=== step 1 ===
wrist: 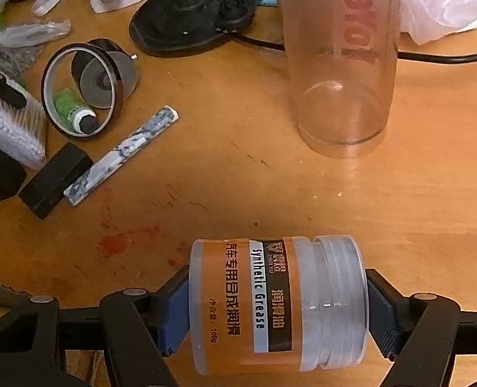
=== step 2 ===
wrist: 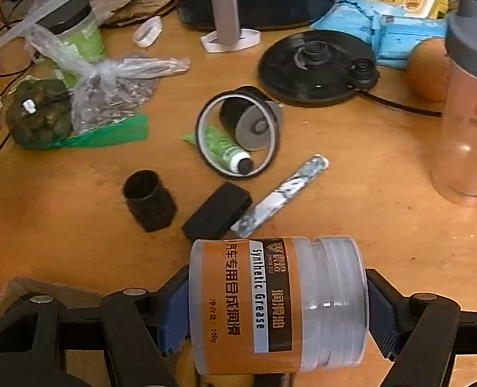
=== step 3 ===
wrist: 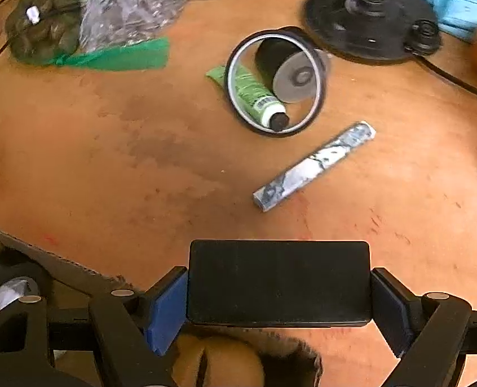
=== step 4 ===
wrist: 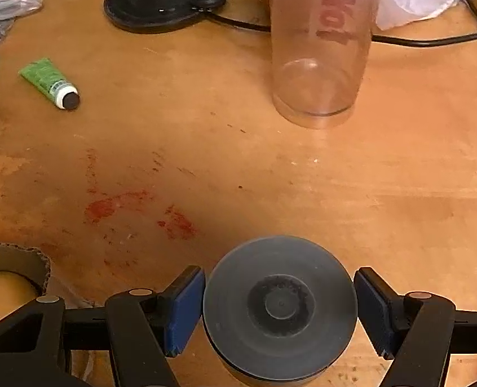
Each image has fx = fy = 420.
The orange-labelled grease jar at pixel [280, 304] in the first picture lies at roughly twelve centimetres from the camera.
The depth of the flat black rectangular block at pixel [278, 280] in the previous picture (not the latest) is thirteen centimetres.
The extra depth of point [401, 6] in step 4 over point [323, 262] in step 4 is nineteen centimetres.
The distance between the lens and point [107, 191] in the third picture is thirty-five centimetres.
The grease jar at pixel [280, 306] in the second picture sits twelve centimetres from the camera.
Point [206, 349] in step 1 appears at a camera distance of twelve centimetres.
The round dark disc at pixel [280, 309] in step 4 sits thirteen centimetres from the camera.
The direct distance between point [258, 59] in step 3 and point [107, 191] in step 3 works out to seventeen centimetres.
